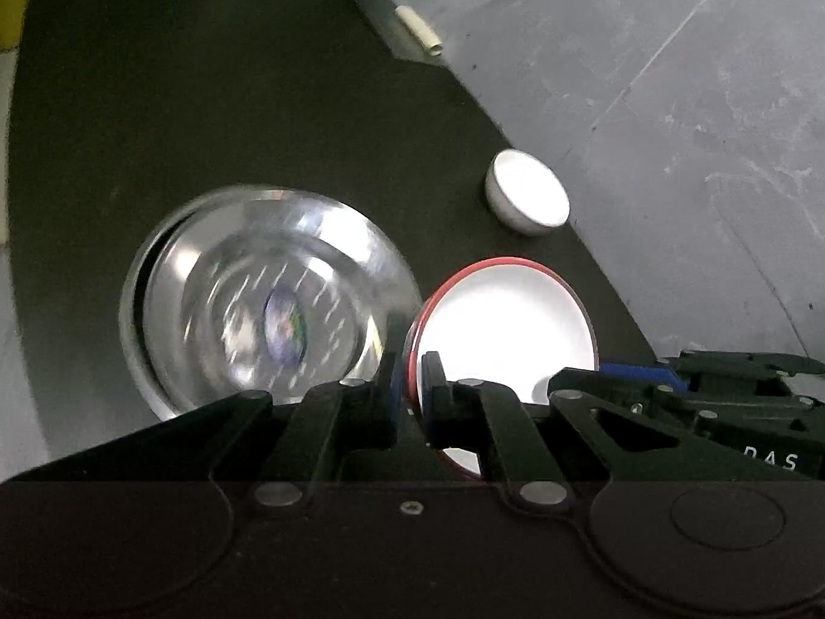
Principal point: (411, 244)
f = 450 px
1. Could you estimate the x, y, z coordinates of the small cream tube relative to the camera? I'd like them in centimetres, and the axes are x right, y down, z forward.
1.1, -27.6, 51.8
